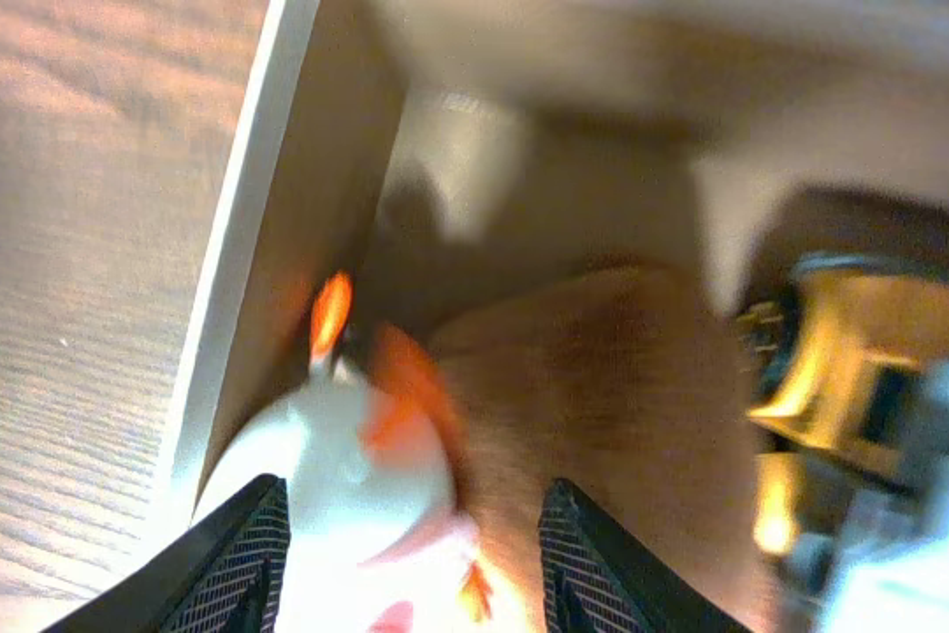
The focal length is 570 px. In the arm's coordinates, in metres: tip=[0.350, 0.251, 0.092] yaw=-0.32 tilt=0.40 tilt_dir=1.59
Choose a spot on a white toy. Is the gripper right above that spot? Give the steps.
White toy: pixel (361, 475)
Going straight down, the gripper lands at: (417, 492)
Error right in the image ≈ -0.011 m
Error up in the image ≈ 0.004 m
Image right, in the arm's axes = (cos(yaw), sin(yaw)) = (cos(-0.32), sin(-0.32)) = (0.949, -0.315)
Image up, in the arm's axes = (-sin(yaw), cos(yaw)) = (0.315, 0.949)
Move = error right × image right + error up × image up = -0.011 × (0.949, -0.315) + 0.004 × (0.315, 0.949) = (-0.009, 0.007) m
New position = tip + move = (0.350, 0.251) + (-0.009, 0.007) = (0.341, 0.258) m
Distance to move = √((-0.009)² + 0.007²) = 0.011 m
Lined up (within 0.02 m)? 0.011 < 0.02, so yes
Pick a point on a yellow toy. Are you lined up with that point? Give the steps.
Yellow toy: pixel (835, 380)
Going straight down, the gripper lands at: (417, 492)
Error right in the image ≈ 0.092 m
Error up in the image ≈ 0.018 m
Image right, in the arm's axes = (cos(yaw), sin(yaw)) = (cos(-0.32), sin(-0.32)) = (0.949, -0.315)
Image up, in the arm's axes = (-sin(yaw), cos(yaw)) = (0.315, 0.949)
Move = error right × image right + error up × image up = 0.092 × (0.949, -0.315) + 0.018 × (0.315, 0.949) = (0.093, -0.012) m
New position = tip + move = (0.350, 0.251) + (0.093, -0.012) = (0.443, 0.239) m
Distance to move = √(0.093² + (-0.012)²) = 0.094 m
Lined up (within 0.02 m)? 0.094 ≥ 0.02, so no
